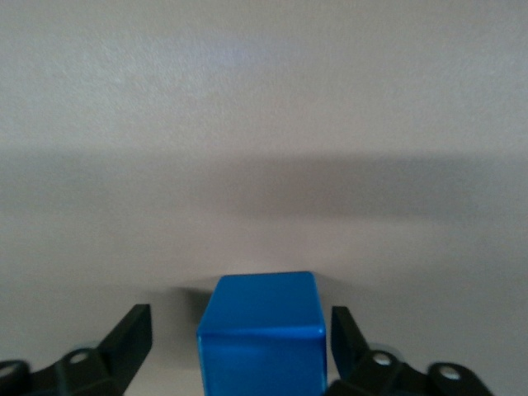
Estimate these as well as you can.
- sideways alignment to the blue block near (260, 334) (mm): 8 to the right
